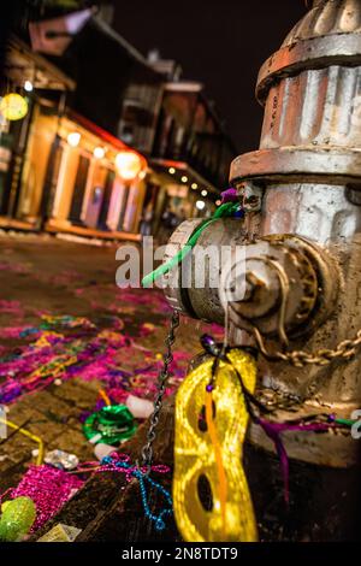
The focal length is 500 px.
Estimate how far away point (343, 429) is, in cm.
46.5
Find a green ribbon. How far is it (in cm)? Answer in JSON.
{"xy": [190, 243], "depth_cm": 55.9}
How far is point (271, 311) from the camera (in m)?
0.429
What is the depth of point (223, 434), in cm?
44.3
